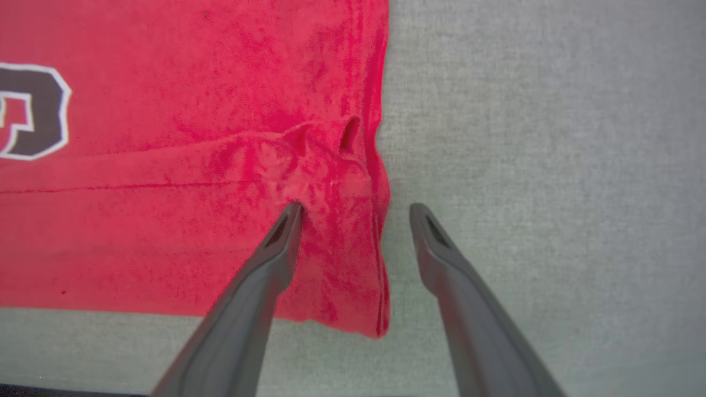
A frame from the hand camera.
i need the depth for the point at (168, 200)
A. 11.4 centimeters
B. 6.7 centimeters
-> A. 11.4 centimeters
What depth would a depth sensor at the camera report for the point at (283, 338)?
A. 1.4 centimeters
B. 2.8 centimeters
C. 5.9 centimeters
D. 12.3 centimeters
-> D. 12.3 centimeters
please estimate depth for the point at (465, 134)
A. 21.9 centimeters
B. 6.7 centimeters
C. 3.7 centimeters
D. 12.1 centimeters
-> D. 12.1 centimeters
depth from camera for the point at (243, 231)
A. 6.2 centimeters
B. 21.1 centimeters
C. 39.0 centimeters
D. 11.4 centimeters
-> D. 11.4 centimeters
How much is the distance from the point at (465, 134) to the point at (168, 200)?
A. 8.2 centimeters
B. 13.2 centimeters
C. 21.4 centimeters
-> B. 13.2 centimeters
